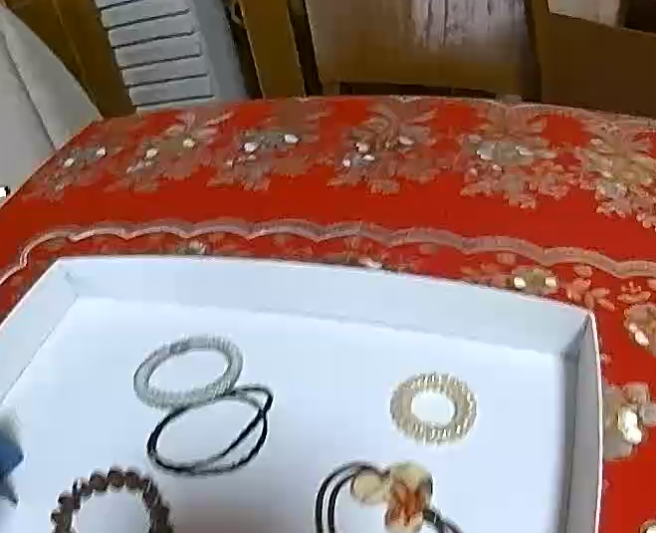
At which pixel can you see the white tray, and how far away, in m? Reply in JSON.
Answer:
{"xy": [582, 518], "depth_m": 0.222}

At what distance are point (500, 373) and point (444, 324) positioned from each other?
0.042 metres

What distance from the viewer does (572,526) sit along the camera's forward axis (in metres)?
0.231

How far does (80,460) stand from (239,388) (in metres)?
0.094

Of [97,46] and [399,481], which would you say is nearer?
[399,481]

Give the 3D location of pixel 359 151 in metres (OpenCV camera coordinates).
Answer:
(0.029, -0.101, 0.531)

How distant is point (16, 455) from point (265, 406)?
0.461 ft

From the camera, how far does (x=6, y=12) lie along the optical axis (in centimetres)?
80.6

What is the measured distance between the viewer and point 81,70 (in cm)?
112.5

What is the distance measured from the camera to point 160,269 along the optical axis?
0.376 meters

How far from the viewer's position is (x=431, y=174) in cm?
48.7

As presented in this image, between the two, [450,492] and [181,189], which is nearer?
[450,492]

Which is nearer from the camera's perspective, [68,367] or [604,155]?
[68,367]

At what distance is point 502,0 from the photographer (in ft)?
2.890

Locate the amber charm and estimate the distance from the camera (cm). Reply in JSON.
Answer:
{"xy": [409, 494], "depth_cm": 25.3}

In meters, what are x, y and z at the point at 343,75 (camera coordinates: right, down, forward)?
(0.036, -0.338, 1.040)

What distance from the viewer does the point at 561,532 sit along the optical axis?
0.237 meters

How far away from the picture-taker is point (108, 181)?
557 millimetres

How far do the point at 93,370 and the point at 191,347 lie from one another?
6.3 centimetres
